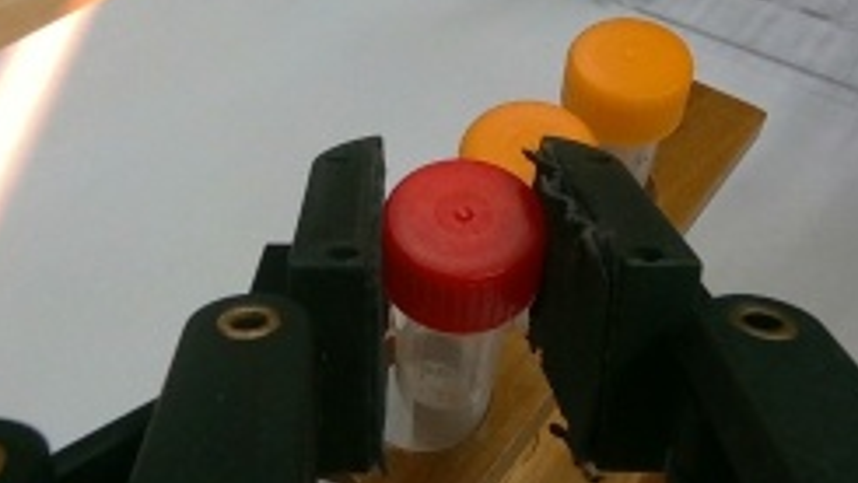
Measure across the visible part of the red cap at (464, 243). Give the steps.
Real span ≈ 2.0 cm
Edges: (464, 162), (464, 330)
Apparent span = 330 - 162 = 168 px
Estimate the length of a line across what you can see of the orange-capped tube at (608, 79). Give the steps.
Real span ≈ 2.2 cm
Edges: (568, 57), (681, 120)
Apparent span = √((681 - 568)² + (120 - 57)²) = 129 px
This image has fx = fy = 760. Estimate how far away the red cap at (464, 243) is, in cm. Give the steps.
Depth = focal length · real span / apparent span = 760 · 2.0 / 168 = 9.0 cm
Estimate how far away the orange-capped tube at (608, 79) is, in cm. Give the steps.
Depth = focal length · real span / apparent span = 760 · 2.2 / 129 = 13.0 cm
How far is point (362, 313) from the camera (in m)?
0.07
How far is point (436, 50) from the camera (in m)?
0.33
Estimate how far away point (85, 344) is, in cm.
23.7
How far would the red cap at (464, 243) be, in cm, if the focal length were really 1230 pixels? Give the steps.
Depth = focal length · real span / apparent span = 1230 · 2.0 / 168 = 14.6 cm
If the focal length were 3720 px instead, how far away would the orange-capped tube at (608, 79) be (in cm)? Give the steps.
Depth = focal length · real span / apparent span = 3720 · 2.2 / 129 = 63.4 cm
